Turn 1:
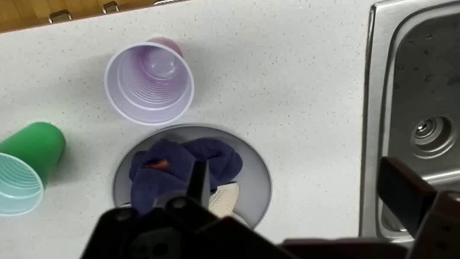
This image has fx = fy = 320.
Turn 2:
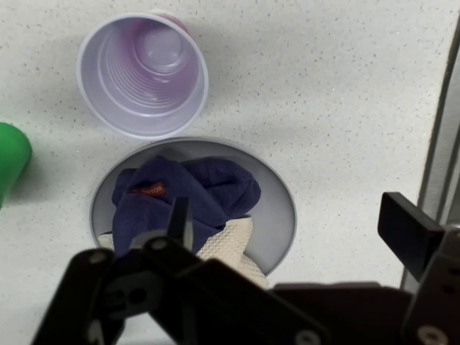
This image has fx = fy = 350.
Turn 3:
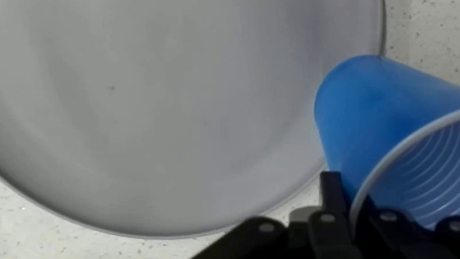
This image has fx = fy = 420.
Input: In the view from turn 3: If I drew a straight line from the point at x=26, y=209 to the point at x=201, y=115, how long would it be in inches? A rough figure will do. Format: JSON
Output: {"result_in": 5}
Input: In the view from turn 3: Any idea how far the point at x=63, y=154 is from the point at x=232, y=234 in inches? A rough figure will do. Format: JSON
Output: {"result_in": 8}
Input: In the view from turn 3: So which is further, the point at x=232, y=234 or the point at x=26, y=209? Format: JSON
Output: {"result": "point at x=26, y=209"}
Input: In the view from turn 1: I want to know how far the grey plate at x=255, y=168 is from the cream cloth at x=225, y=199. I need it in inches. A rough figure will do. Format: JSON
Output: {"result_in": 3}
